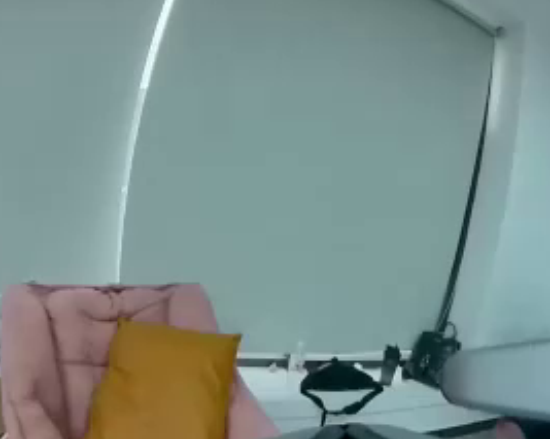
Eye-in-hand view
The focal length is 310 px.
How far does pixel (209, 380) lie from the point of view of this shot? The depth of pixel (209, 380) is 2.4ft.
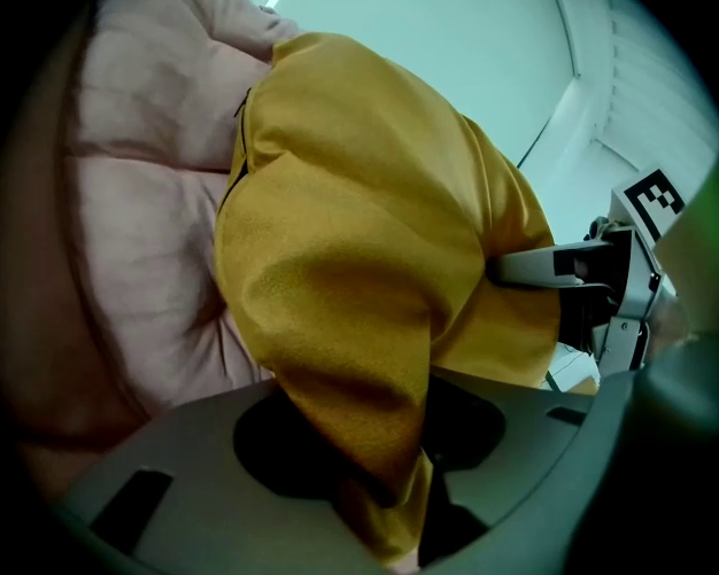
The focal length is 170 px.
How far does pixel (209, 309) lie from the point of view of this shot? The depth of pixel (209, 309) is 0.4ft.
